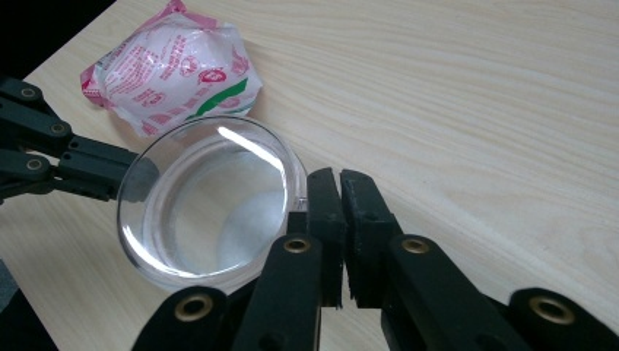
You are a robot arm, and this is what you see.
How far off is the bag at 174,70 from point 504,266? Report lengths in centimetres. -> 28.6 centimeters.
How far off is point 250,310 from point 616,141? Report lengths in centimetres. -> 26.3 centimeters.
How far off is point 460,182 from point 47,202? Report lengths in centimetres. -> 35.3 centimeters.
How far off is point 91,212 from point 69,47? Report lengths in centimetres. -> 27.3 centimeters.
